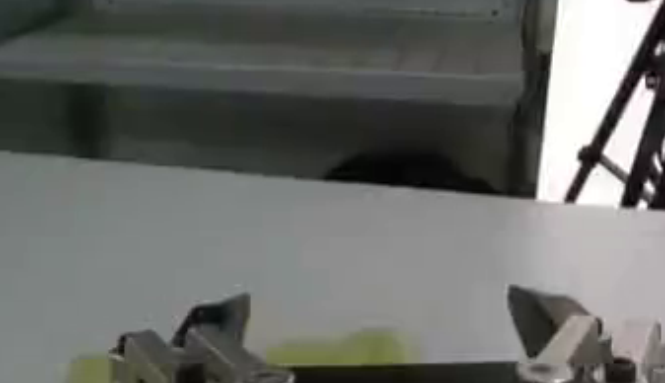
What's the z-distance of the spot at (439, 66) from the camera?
The camera is 93.8 centimetres from the spot at (439, 66).

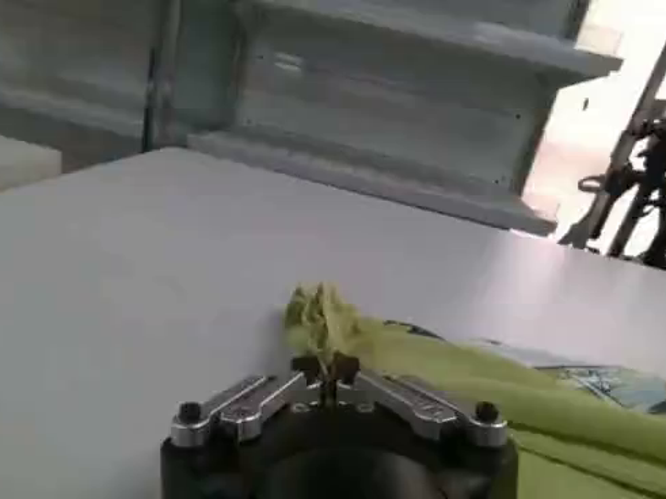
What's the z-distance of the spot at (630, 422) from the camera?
The camera is 21.0 centimetres from the spot at (630, 422).

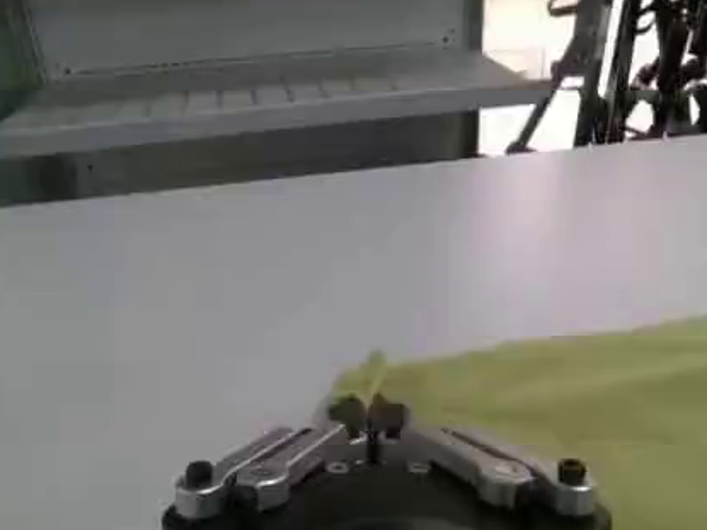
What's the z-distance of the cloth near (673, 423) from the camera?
The camera is 21.3 centimetres from the cloth near (673, 423).

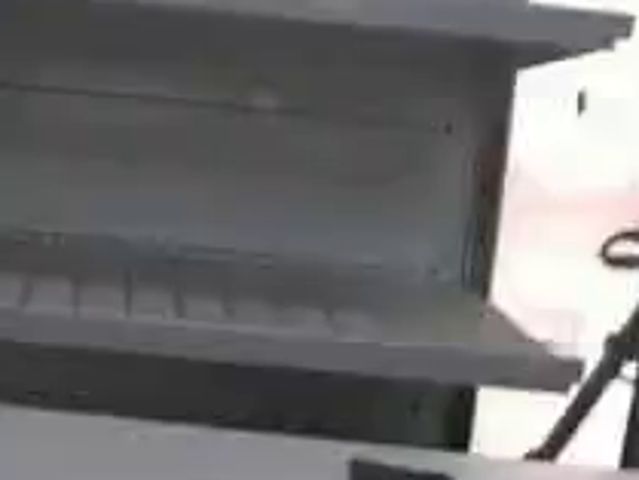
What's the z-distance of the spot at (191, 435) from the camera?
The camera is 57.5 centimetres from the spot at (191, 435).

